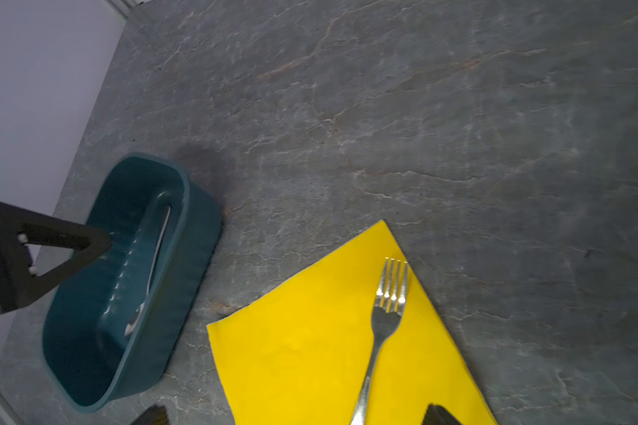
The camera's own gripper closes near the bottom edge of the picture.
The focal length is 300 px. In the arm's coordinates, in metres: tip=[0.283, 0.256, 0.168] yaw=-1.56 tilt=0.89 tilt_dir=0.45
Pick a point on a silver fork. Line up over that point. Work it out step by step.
Silver fork: at (388, 307)
Going straight down, the gripper lands at: (387, 382)
Error right in the image ≈ 0.007 m
Error up in the image ≈ 0.052 m
Image right, in the arm's axes = (cos(yaw), sin(yaw)) = (cos(-1.56), sin(-1.56)) = (0.011, -1.000)
Image up, in the arm's axes = (-sin(yaw), cos(yaw)) = (1.000, 0.011)
Move = error right · image right + error up · image up = 0.007 · (0.011, -1.000) + 0.052 · (1.000, 0.011) = (0.052, -0.006) m
New position = tip + move = (0.283, 0.256) + (0.052, -0.006) = (0.335, 0.250) m
Length of the move = √(0.052² + (-0.006)²) = 0.052 m
Already lined up (within 0.02 m)? 0.052 ≥ 0.02, so no
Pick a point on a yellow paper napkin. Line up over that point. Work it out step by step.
Yellow paper napkin: at (294, 345)
Going straight down, the gripper lands at: (387, 382)
Error right in the image ≈ -0.078 m
Error up in the image ≈ 0.026 m
Image right, in the arm's axes = (cos(yaw), sin(yaw)) = (cos(-1.56), sin(-1.56)) = (0.011, -1.000)
Image up, in the arm's axes = (-sin(yaw), cos(yaw)) = (1.000, 0.011)
Move = error right · image right + error up · image up = -0.078 · (0.011, -1.000) + 0.026 · (1.000, 0.011) = (0.025, 0.078) m
New position = tip + move = (0.283, 0.256) + (0.025, 0.078) = (0.308, 0.334) m
Length of the move = √(0.025² + 0.078²) = 0.082 m
Already lined up (within 0.02 m)? 0.082 ≥ 0.02, so no
